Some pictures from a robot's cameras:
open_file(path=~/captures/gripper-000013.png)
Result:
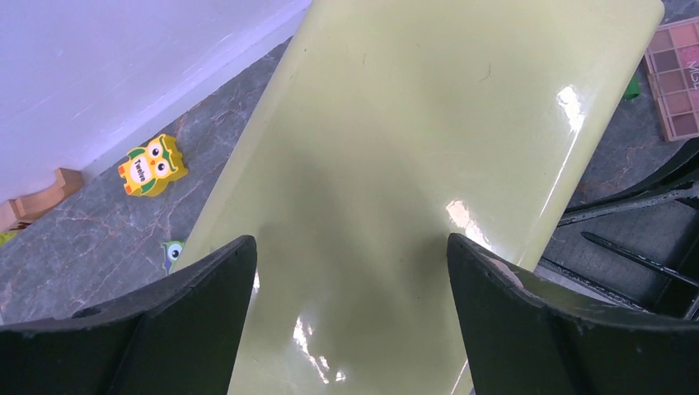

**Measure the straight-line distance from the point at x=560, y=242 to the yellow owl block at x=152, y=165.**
39.1 cm

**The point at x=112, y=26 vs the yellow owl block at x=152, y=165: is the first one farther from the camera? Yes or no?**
no

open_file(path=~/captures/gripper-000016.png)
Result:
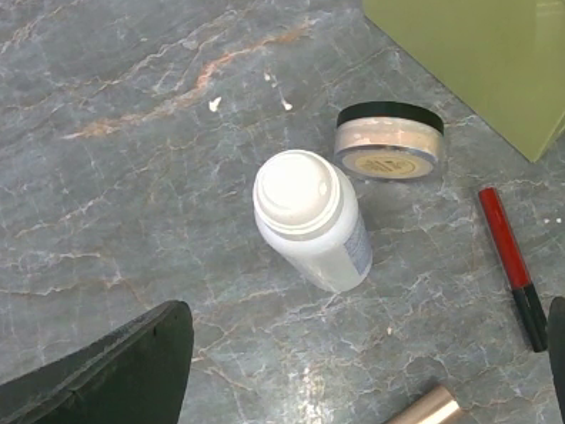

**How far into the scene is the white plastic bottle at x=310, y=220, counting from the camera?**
23.5 cm

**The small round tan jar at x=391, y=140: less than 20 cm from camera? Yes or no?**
no

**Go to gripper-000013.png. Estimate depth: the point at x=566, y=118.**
15.1 cm

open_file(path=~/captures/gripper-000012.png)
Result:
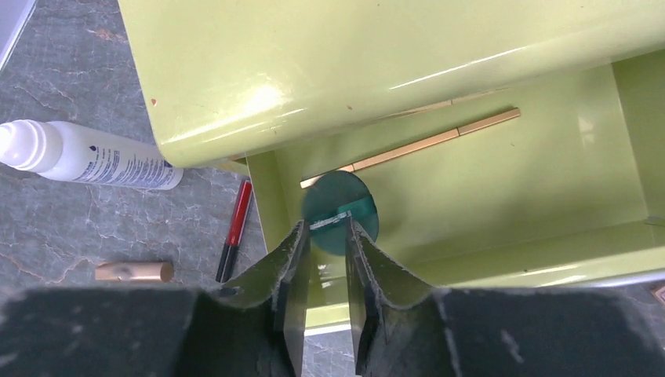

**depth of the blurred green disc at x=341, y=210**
20.7 cm

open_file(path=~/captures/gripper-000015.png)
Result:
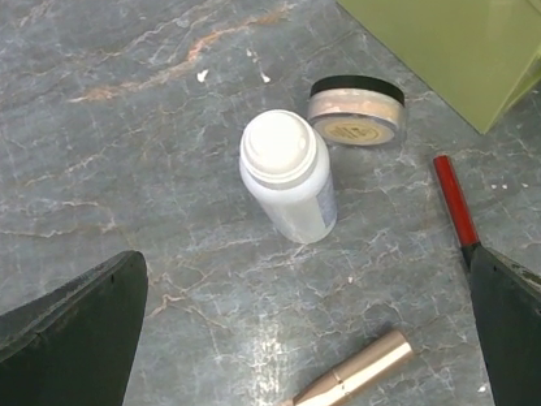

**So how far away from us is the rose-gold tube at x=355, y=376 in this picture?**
34.1 cm

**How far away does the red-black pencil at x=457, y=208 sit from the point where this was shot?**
36.0 cm

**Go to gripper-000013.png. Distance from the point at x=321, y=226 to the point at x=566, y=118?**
11.5 cm

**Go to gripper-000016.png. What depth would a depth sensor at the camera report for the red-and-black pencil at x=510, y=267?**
34.2 cm

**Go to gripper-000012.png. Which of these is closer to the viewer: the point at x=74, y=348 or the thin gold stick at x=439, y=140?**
the point at x=74, y=348

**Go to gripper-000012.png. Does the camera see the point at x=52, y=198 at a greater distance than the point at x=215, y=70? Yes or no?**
yes

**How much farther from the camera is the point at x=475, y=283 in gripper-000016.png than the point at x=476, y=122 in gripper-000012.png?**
12.8 cm

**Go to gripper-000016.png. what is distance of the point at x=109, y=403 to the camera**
10.5 cm

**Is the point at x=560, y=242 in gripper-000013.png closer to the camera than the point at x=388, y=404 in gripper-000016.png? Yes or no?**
yes

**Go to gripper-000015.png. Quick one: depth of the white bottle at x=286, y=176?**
24.5 cm

